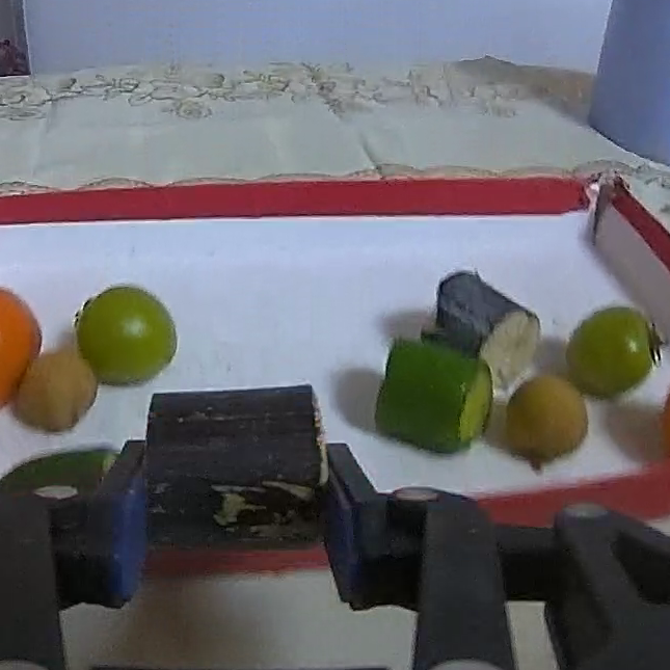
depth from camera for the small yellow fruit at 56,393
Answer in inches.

9.8

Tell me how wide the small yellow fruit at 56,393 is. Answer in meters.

0.030

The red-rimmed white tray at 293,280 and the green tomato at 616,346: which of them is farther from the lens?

red-rimmed white tray

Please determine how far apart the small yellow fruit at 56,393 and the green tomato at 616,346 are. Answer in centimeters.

20.3

